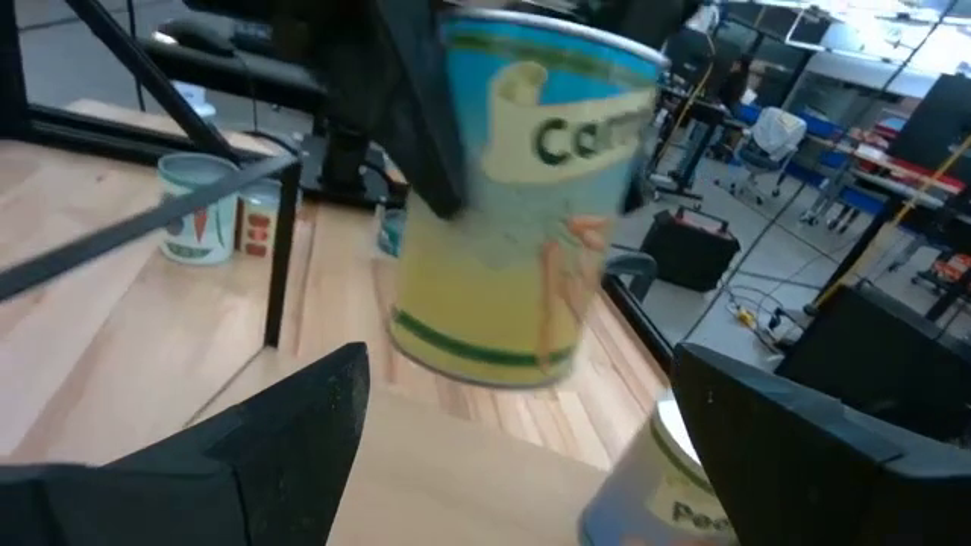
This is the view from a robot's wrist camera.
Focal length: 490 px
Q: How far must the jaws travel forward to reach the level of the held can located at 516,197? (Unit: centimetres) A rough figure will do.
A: 4 cm
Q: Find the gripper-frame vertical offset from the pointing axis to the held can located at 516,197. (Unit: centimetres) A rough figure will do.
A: 3 cm up
